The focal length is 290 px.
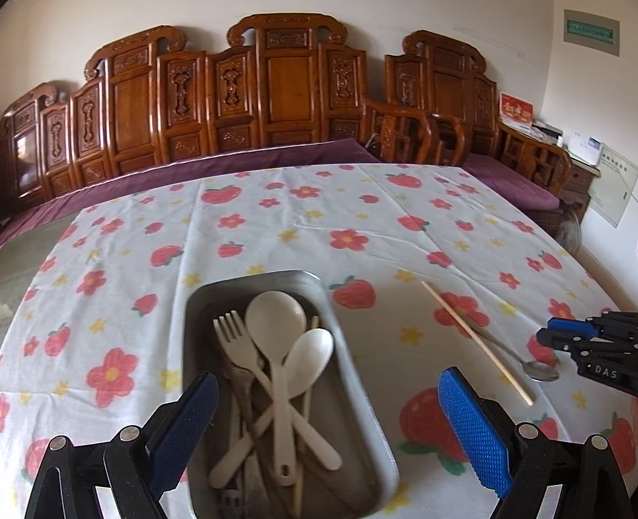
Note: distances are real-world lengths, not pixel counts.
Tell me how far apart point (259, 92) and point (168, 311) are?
1.11 meters

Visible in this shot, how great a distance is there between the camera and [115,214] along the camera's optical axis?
49.3 centimetres

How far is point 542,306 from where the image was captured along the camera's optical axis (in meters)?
0.31

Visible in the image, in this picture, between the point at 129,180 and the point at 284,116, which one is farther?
the point at 284,116

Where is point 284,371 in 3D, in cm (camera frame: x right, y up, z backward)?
(-2.8, -8.9, -22.0)

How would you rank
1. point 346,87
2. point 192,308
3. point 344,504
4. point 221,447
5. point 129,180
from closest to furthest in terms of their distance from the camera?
1. point 344,504
2. point 221,447
3. point 192,308
4. point 129,180
5. point 346,87

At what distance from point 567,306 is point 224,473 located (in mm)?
473

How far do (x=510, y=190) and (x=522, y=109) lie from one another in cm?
93.3

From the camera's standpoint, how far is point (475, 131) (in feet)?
4.34

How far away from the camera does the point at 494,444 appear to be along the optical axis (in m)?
0.06

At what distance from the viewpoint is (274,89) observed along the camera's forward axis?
1097 mm

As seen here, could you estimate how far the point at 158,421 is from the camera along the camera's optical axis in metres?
0.07

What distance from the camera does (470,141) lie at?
77.8 cm

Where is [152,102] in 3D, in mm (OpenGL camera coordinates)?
(-724, 708, -983)

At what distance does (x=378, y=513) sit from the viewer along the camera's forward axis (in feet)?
0.47

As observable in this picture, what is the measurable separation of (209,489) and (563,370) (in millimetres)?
371

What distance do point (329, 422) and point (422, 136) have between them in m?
0.87

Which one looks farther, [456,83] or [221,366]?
[456,83]

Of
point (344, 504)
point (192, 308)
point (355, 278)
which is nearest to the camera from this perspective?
point (344, 504)

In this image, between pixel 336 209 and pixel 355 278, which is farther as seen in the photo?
pixel 336 209

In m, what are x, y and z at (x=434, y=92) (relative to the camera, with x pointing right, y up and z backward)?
(0.568, 0.868, -1.215)

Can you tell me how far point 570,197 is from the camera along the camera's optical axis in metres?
1.14

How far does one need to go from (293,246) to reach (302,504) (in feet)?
1.01
